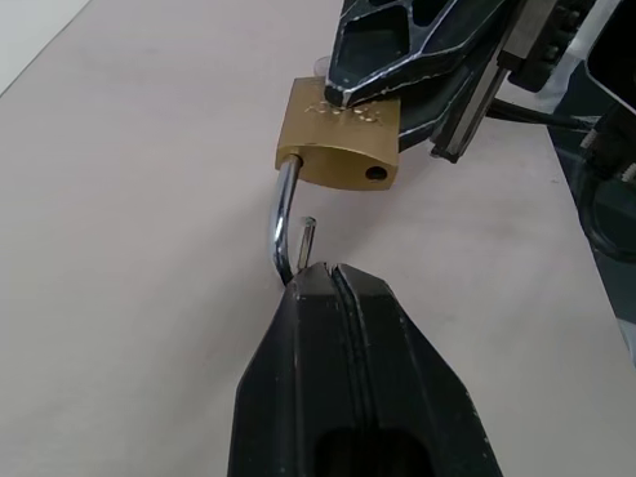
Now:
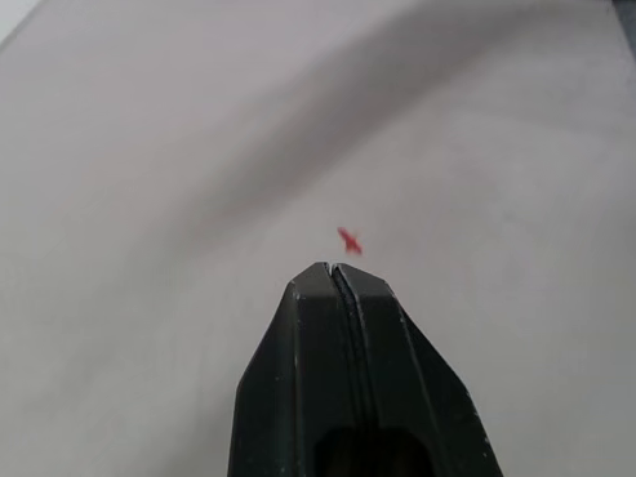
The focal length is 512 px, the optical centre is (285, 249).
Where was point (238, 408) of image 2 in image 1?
on the gripper
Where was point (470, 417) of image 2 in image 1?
on the gripper
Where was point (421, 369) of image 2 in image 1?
on the gripper
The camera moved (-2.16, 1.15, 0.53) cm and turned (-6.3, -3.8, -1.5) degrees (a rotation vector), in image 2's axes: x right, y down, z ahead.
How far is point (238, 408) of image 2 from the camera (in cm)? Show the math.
In image 1: it moves with the camera, so can't triangulate
Estimated depth: about 6.5 cm
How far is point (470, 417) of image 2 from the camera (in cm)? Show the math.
In image 1: it moves with the camera, so can't triangulate
Estimated depth: about 6.3 cm
